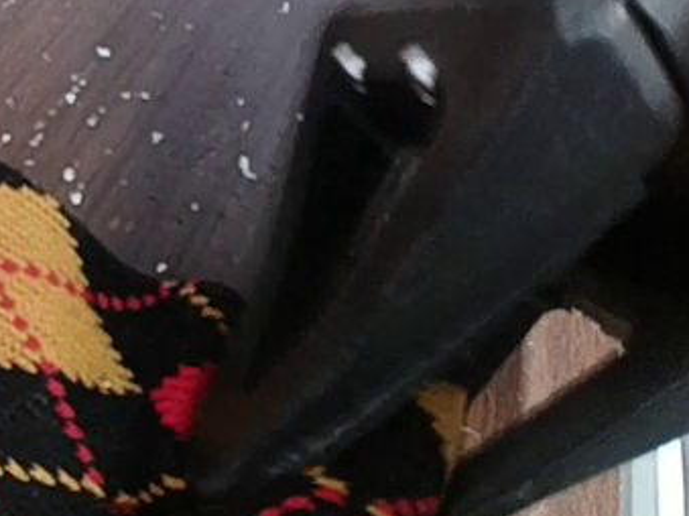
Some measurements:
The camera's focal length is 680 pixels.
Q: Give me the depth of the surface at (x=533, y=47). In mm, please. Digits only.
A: 62
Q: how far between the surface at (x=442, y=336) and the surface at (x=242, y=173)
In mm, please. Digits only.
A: 88
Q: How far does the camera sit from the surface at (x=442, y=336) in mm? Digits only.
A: 74
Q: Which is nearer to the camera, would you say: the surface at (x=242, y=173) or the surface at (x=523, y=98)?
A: surface at (x=523, y=98)
